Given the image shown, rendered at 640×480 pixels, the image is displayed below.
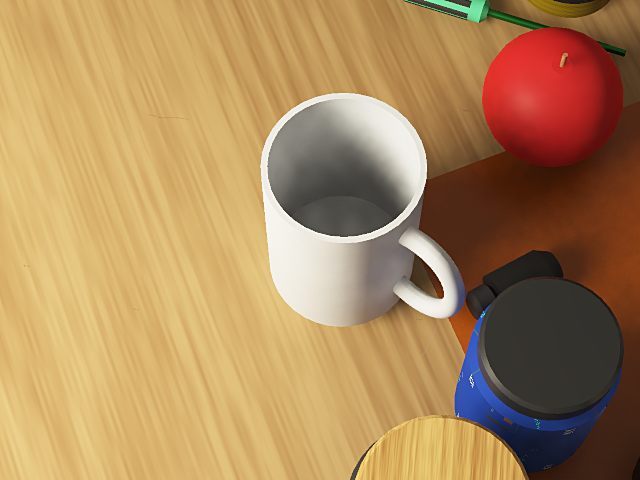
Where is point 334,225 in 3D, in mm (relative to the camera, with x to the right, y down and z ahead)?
(8, -8, 753)

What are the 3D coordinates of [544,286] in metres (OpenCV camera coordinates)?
(0.100, 0.021, 0.631)

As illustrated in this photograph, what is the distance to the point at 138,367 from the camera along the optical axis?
0.727 meters

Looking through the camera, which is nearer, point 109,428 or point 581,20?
point 109,428

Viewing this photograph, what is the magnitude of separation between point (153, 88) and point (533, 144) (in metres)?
0.215

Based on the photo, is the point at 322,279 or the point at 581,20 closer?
the point at 322,279

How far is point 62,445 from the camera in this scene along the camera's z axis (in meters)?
0.712

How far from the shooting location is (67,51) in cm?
79.9

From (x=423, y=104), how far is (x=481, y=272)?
0.104 meters

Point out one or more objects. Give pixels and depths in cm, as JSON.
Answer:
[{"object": "jar", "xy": [541, 368], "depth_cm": 61.6}]

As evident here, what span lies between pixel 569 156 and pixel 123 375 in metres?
0.256

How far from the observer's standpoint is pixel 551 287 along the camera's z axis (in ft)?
2.068

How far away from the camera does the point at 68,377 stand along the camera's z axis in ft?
2.380

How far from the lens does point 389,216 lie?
2.477 feet

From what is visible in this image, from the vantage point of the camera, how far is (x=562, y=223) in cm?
75.7

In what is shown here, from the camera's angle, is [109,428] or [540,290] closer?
[540,290]

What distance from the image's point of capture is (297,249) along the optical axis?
0.655 meters

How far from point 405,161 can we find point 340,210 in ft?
0.276
